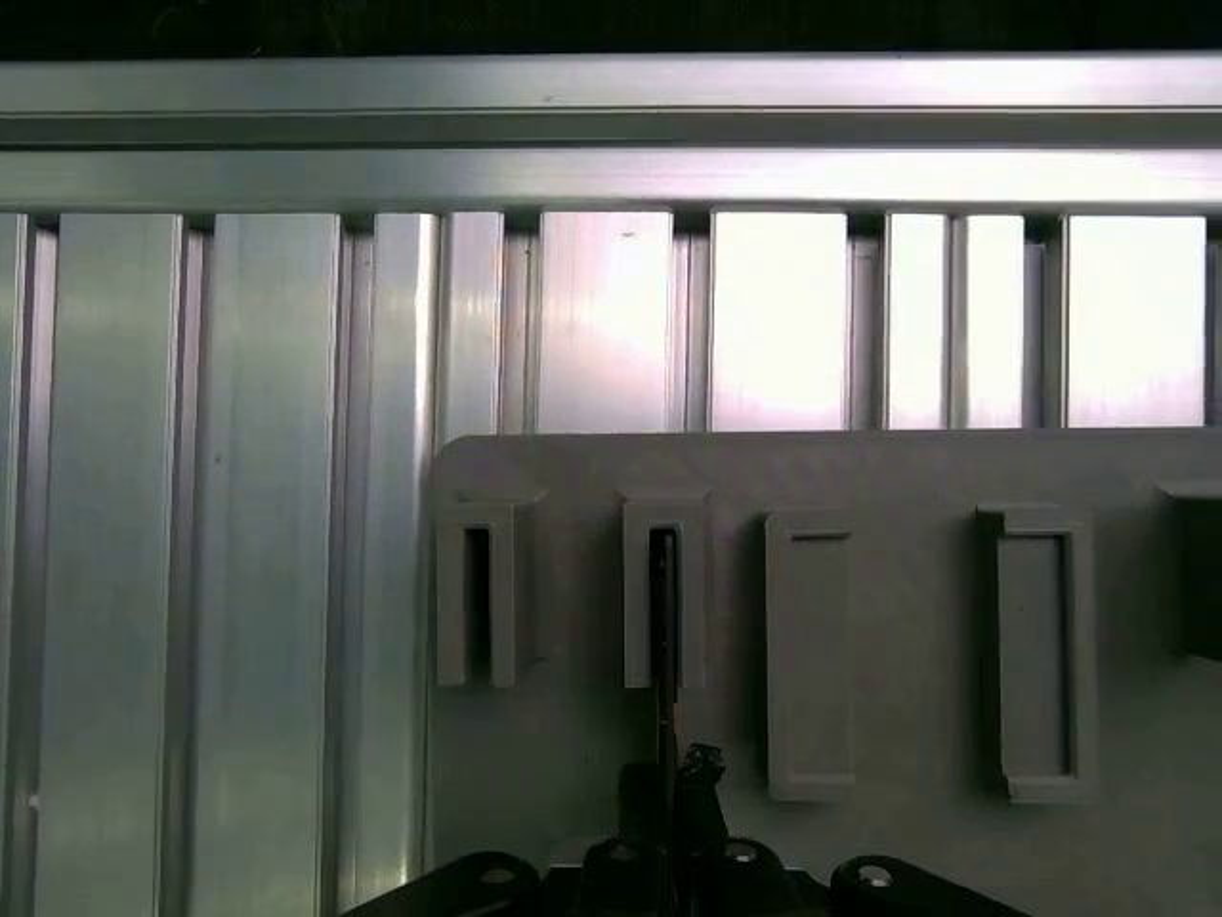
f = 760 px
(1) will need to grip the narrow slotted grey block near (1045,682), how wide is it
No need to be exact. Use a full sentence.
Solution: The estimated width of the narrow slotted grey block near (1045,682) is 19 mm.
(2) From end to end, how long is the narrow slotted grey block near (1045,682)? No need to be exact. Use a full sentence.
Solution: Lengthwise, the narrow slotted grey block near (1045,682) comes in at around 60 mm.
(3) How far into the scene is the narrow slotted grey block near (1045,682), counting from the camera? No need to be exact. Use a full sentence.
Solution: The picture puts the narrow slotted grey block near (1045,682) at a depth of 155 mm.
